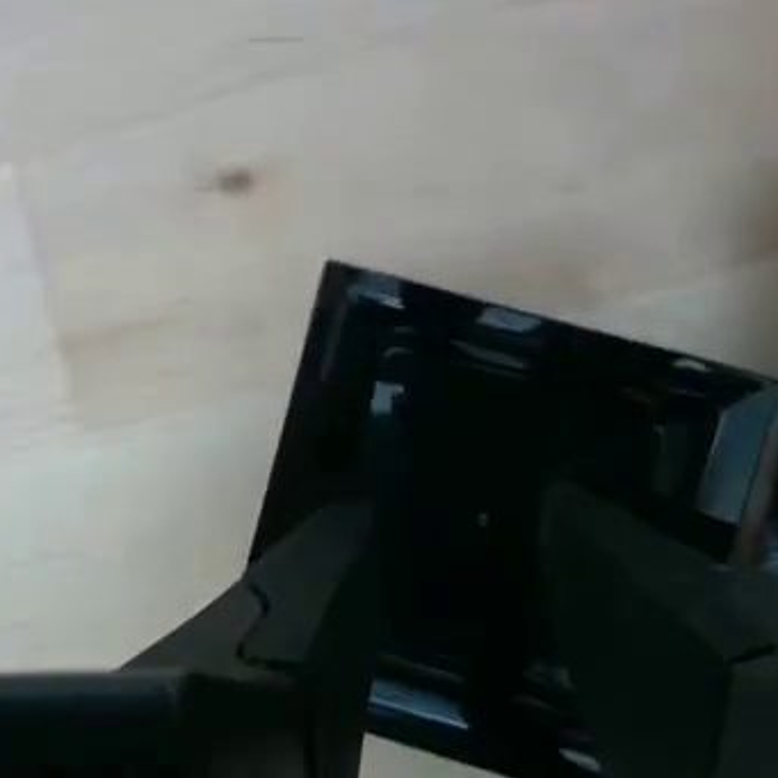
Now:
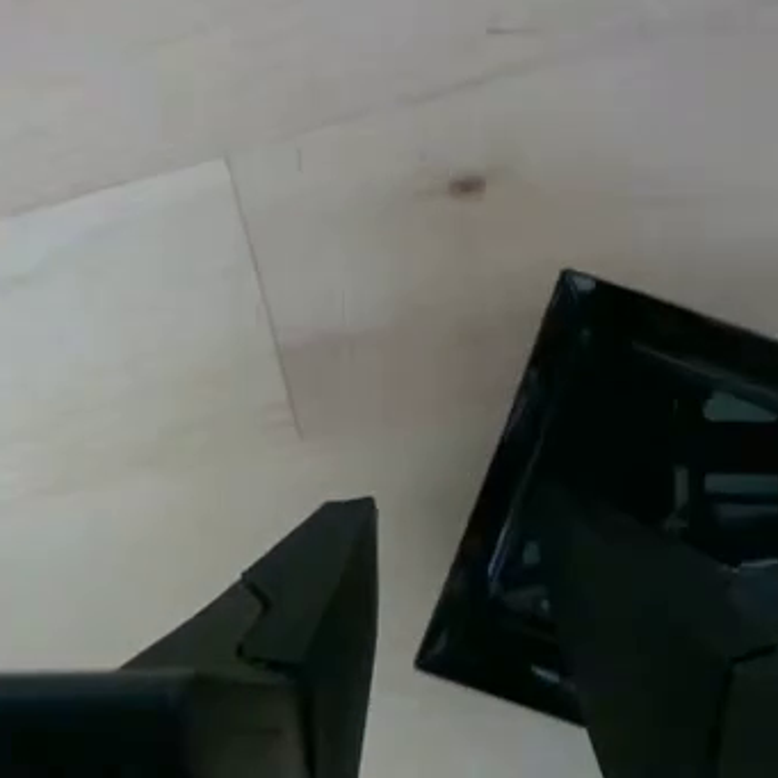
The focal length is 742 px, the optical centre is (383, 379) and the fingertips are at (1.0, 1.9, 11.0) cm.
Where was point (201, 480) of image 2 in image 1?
out of view
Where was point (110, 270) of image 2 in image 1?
out of view
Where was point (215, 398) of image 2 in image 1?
[2, 394]
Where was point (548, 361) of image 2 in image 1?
[324, 347]
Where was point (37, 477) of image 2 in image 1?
out of view
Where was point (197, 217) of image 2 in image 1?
out of view
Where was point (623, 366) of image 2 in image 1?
[401, 350]
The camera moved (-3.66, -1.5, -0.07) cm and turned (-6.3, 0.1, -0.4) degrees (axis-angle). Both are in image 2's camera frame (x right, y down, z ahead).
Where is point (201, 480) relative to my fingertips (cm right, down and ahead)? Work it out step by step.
Same point in image 1: out of view, so can't triangulate
Estimated depth: about 12.9 cm
Right of the camera = (x - centre x) * depth / focal length = (201 - 383) * 12.9 / 742 = -3.2 cm
Down from the camera = (y - centre y) * depth / focal length = (480 - 379) * 12.9 / 742 = 1.8 cm
Offset = (right, down, depth) - fingertips = (-3.2, 1.8, 12.9) - (1.0, 1.9, 11.0) = (-4.2, -0.1, 1.9) cm
Is that point where the fingertips would close? no
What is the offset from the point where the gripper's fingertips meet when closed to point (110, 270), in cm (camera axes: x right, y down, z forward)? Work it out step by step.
Same point in image 1: out of view, so can't triangulate
Estimated depth: about 12.4 cm
Right of the camera = (x - centre x) * depth / focal length = (110 - 383) * 12.4 / 742 = -4.6 cm
Down from the camera = (y - centre y) * depth / focal length = (270 - 379) * 12.4 / 742 = -1.8 cm
Offset = (right, down, depth) - fingertips = (-4.6, -1.8, 12.4) - (1.0, 1.9, 11.0) = (-5.6, -3.7, 1.4) cm
Is that point where the fingertips would close? no
